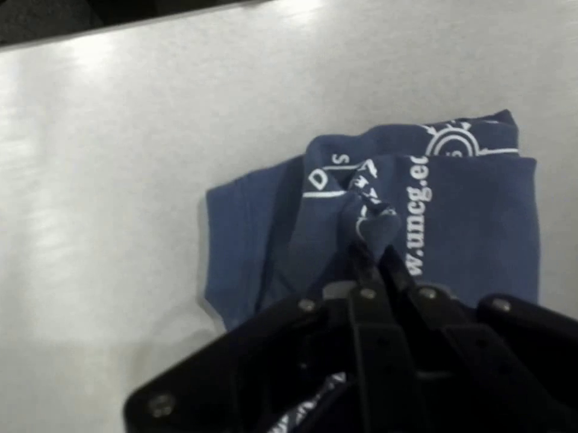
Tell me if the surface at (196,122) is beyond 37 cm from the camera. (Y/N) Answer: N
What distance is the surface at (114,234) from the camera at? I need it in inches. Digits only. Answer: 8.7
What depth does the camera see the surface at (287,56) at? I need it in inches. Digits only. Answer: 8.8
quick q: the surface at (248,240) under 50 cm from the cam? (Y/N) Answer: Y
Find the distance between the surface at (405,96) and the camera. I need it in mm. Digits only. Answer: 239
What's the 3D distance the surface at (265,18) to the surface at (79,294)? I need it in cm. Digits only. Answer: 16.7
